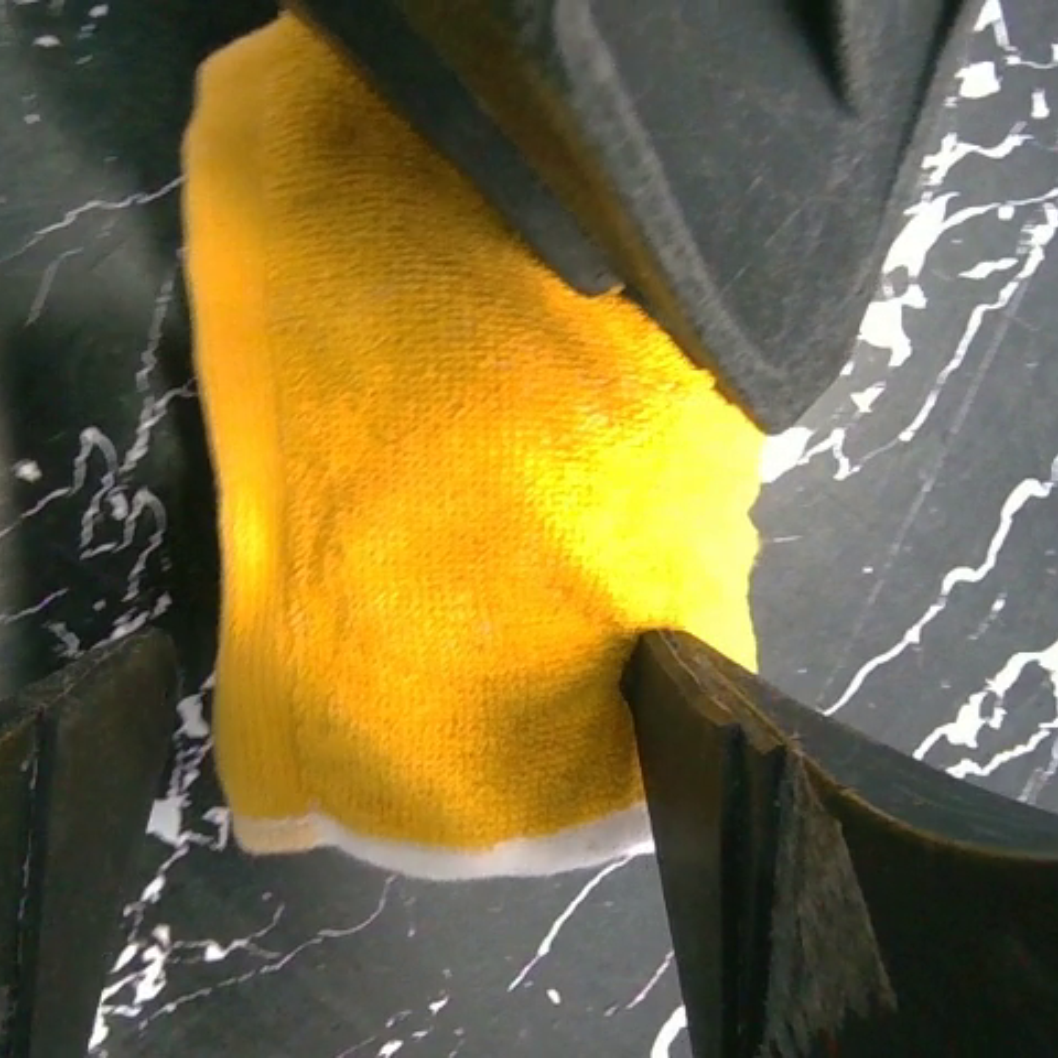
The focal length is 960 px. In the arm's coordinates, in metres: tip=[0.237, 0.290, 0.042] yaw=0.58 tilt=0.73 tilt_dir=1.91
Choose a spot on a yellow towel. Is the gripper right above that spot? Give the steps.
Yellow towel: at (490, 457)
Spot straight below the gripper: (402, 649)
Gap right in the picture ≈ 0.009 m
Gap up in the picture ≈ 0.031 m
Picture right, in the arm's axes = (cos(yaw), sin(yaw)) = (cos(0.58), sin(0.58)) = (0.836, 0.548)
Picture up, in the arm's axes = (-sin(yaw), cos(yaw)) = (-0.548, 0.836)
Move = gap right × picture right + gap up × picture up = 0.009 × (0.836, 0.548) + 0.031 × (-0.548, 0.836) = (-0.009, 0.031) m
Goal = tip + move = (0.237, 0.290) + (-0.009, 0.031) = (0.228, 0.321) m
Distance to move = √((-0.009)² + 0.031²) = 0.032 m
Lined up (within 0.02 m)? 0.032 ≥ 0.02, so no
